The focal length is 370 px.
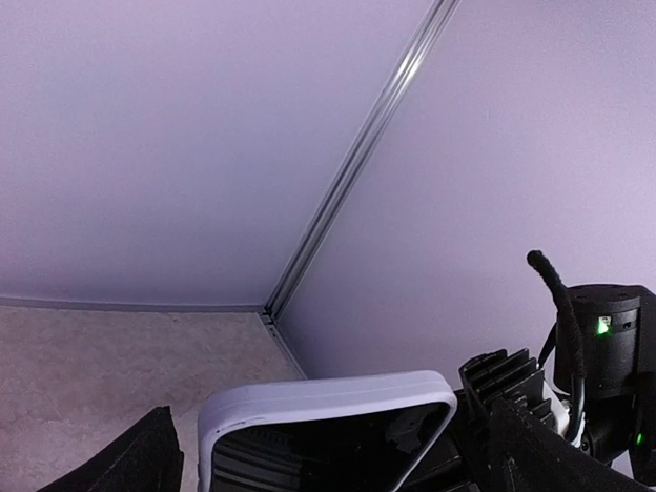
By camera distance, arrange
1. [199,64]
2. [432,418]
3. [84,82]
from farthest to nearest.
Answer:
[199,64], [84,82], [432,418]

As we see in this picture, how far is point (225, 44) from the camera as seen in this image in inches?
18.36

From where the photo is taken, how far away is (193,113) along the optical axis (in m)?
0.51

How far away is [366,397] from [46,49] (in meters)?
0.53

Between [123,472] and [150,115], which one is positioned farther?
[150,115]

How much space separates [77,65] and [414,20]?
57.5 cm

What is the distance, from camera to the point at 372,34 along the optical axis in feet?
1.90

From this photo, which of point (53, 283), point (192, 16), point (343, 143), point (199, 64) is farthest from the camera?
point (343, 143)

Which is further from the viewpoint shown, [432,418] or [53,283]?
[53,283]

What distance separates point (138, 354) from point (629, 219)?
75.9 cm

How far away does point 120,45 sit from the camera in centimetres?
38.6

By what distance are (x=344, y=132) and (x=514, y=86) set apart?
1.060ft

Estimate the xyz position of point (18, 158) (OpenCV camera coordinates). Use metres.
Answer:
(-0.432, -0.122, 0.382)

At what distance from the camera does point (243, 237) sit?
27.68 inches

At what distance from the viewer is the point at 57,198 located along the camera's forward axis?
451 millimetres

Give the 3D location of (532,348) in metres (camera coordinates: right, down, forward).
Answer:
(0.290, 0.146, 0.460)

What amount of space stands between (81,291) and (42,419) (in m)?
0.27

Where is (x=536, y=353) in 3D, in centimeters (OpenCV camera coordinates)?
(29.5, 15.3, 45.5)

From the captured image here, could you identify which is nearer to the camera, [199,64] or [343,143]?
[199,64]

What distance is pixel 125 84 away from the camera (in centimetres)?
42.2

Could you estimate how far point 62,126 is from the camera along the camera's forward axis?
15.81 inches

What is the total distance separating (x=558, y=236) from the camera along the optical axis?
0.45 metres

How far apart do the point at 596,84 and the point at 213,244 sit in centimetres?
70.0
